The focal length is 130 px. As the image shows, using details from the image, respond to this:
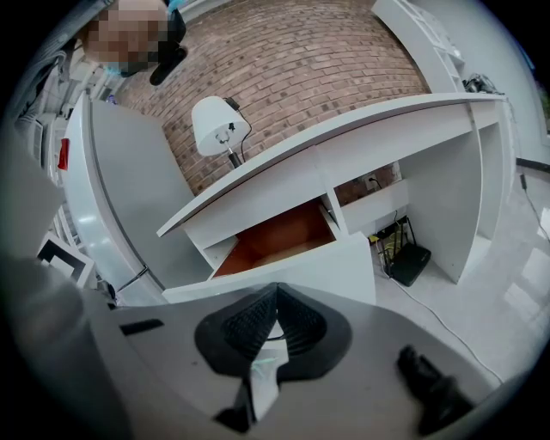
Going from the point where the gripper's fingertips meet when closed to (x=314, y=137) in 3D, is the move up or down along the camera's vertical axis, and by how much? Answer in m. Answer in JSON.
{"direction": "up", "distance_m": 0.145}

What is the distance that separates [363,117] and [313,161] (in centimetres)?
9.6

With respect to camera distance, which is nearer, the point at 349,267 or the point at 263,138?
the point at 349,267

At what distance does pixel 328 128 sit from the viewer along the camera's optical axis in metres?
0.12

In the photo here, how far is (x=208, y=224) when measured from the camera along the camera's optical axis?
0.846 feet

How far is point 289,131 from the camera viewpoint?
672 millimetres

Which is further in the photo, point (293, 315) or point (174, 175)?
point (174, 175)

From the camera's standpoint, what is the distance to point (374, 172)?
71.6 cm

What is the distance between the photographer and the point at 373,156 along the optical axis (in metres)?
0.18

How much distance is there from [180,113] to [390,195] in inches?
55.43

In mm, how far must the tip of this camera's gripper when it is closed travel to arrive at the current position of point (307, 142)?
153

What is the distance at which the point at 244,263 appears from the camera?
1.270 ft

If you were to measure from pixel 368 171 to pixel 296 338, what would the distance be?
0.827 feet

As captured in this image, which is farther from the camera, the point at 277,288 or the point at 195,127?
the point at 195,127

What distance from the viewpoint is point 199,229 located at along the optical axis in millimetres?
266

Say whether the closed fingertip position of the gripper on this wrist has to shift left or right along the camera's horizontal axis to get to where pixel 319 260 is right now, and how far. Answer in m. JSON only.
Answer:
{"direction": "right", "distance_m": 0.042}

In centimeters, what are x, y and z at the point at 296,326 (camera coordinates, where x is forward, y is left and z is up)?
(7.6, -1.3, -7.7)

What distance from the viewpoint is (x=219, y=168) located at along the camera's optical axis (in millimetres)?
746

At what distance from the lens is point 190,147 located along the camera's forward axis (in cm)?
70.0

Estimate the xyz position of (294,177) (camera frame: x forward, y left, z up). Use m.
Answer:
(0.203, -0.027, 0.066)

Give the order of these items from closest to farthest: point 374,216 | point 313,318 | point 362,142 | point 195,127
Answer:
1. point 313,318
2. point 362,142
3. point 195,127
4. point 374,216

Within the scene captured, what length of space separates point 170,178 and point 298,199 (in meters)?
0.75

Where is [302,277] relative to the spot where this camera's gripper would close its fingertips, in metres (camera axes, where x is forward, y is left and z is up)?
(0.000, -0.029, 0.002)

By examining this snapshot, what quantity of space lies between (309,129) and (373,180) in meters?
0.86

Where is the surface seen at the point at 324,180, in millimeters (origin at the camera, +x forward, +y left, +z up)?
(199, -76, 61)

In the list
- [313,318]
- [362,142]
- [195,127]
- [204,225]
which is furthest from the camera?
[195,127]

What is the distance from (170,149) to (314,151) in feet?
3.06
